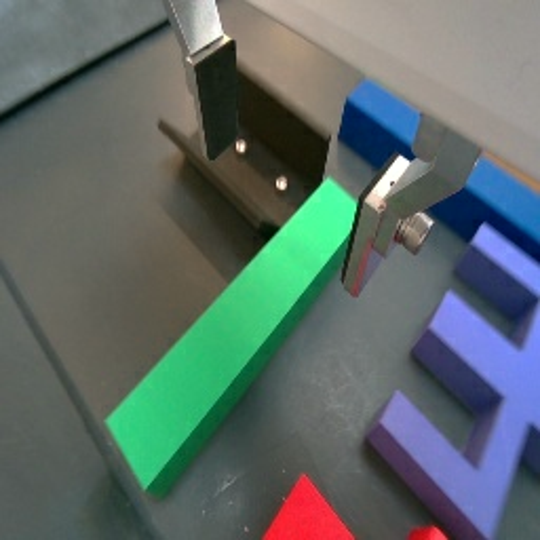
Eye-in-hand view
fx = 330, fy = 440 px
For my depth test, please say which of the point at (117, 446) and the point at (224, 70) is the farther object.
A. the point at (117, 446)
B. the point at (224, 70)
A
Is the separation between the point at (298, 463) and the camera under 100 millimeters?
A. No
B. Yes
A
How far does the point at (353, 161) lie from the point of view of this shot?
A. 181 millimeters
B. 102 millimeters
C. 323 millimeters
C
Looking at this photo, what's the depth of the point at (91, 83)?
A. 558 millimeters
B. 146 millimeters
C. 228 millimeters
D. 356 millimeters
D
